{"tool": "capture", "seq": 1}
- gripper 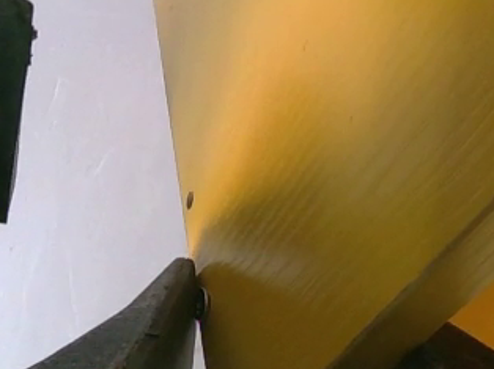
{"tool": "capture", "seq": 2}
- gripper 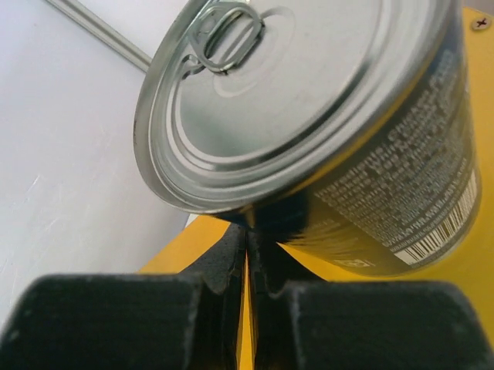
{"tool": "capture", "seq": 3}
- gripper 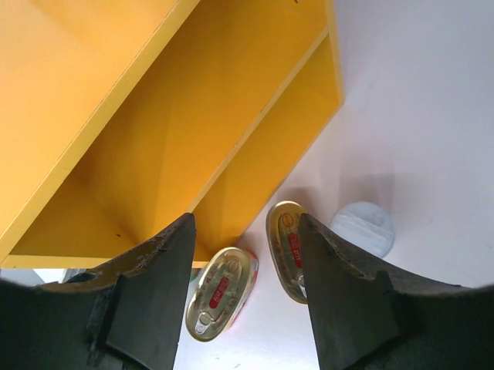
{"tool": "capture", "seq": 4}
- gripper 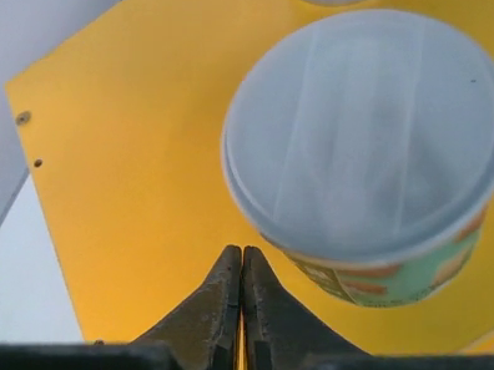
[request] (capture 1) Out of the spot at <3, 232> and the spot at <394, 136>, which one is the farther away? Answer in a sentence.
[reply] From the camera's viewpoint, the farther of the spot at <3, 232> and the spot at <394, 136> is the spot at <3, 232>.
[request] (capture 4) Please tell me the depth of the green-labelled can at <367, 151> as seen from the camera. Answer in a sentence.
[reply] From where the picture was taken, the green-labelled can at <367, 151> is about 11.0 cm away.
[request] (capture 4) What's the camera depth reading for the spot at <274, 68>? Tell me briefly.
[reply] The spot at <274, 68> is at a depth of 12.8 cm.
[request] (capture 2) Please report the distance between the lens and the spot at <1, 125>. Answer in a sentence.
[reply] Seen from the camera, the spot at <1, 125> lies at a depth of 52.6 cm.
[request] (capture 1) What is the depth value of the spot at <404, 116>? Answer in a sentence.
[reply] Looking through the camera, the spot at <404, 116> is about 8.4 cm away.
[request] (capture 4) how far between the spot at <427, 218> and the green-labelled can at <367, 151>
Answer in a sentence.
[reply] distance from the spot at <427, 218> to the green-labelled can at <367, 151> is roughly 2.0 cm
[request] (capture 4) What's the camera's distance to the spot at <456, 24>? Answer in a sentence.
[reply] In camera coordinates, the spot at <456, 24> has a depth of 19.8 cm.
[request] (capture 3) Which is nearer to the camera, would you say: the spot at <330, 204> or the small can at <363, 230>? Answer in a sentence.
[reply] Comparing how far the spot at <330, 204> and the small can at <363, 230> are from the camera, the nearer is the small can at <363, 230>.
